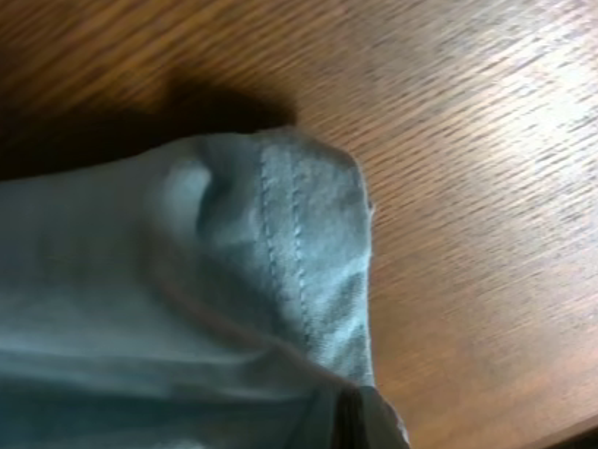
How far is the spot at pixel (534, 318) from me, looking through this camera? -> Roughly 17.8 centimeters from the viewpoint.
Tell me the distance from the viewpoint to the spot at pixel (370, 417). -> Looks like 7.5 centimeters.
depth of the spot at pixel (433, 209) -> It's 13.8 centimeters away.
